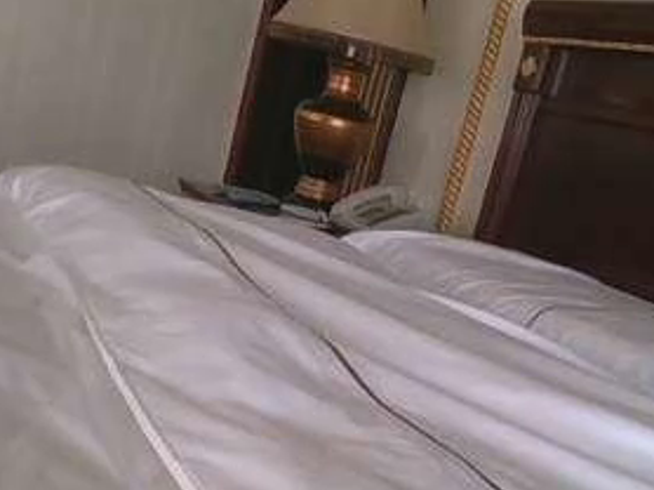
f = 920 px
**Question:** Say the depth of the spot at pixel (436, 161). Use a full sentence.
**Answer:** The distance between the lens and the spot at pixel (436, 161) is 2.41 m.

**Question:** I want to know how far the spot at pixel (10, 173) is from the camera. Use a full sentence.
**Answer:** The estimated depth of the spot at pixel (10, 173) from the camera is 1.49 m.

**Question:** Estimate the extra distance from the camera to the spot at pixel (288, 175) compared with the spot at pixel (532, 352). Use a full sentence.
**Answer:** The additional distance from the camera to the spot at pixel (288, 175), beyond the spot at pixel (532, 352), is 2.76 m.

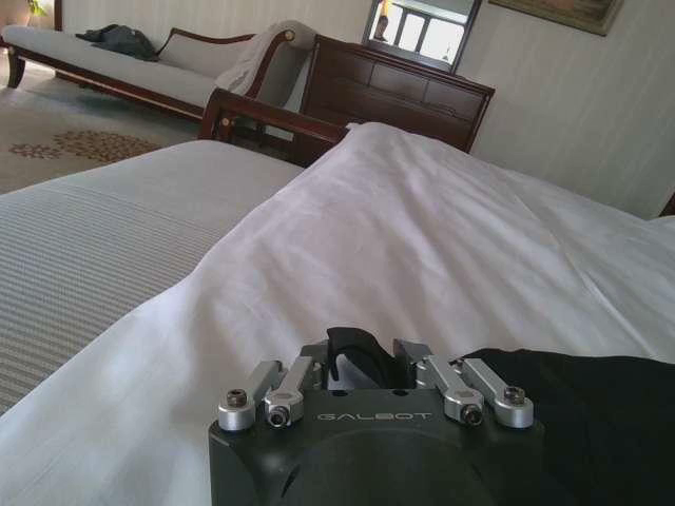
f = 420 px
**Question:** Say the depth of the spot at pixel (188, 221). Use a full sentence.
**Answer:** The distance between the lens and the spot at pixel (188, 221) is 0.73 m.

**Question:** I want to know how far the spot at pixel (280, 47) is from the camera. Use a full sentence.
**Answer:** The estimated depth of the spot at pixel (280, 47) from the camera is 2.43 m.

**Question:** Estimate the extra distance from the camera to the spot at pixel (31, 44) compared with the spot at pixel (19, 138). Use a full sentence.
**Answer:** The additional distance from the camera to the spot at pixel (31, 44), beyond the spot at pixel (19, 138), is 0.56 m.

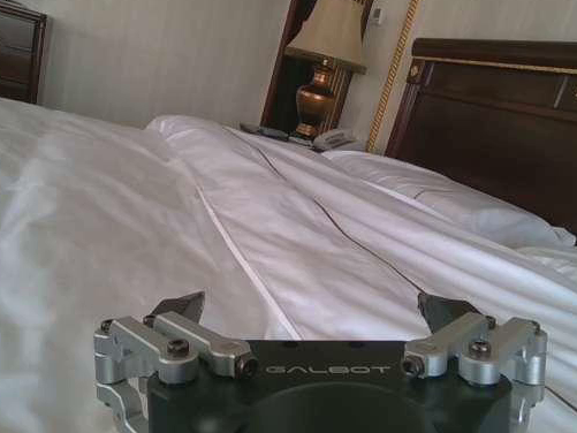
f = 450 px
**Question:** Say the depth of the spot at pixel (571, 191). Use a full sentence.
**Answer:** The distance between the lens and the spot at pixel (571, 191) is 1.31 m.

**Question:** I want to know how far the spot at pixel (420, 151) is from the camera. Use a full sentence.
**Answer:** The estimated depth of the spot at pixel (420, 151) from the camera is 1.89 m.

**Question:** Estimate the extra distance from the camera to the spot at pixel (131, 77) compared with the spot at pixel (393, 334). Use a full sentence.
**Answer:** The additional distance from the camera to the spot at pixel (131, 77), beyond the spot at pixel (393, 334), is 2.73 m.

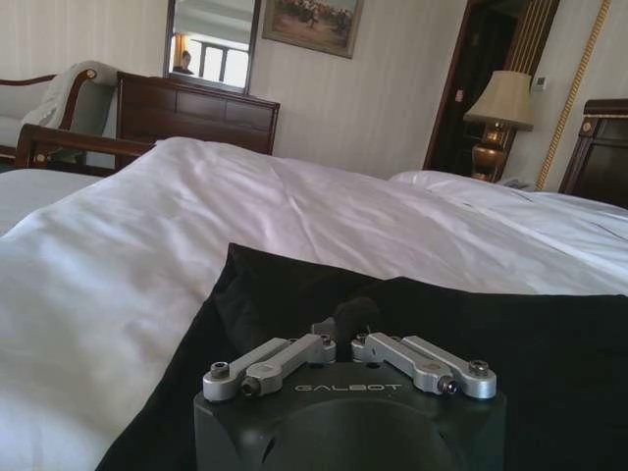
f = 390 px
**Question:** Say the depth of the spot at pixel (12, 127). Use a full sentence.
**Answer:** The distance between the lens and the spot at pixel (12, 127) is 2.59 m.

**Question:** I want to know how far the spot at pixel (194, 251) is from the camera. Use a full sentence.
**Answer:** The estimated depth of the spot at pixel (194, 251) from the camera is 0.46 m.

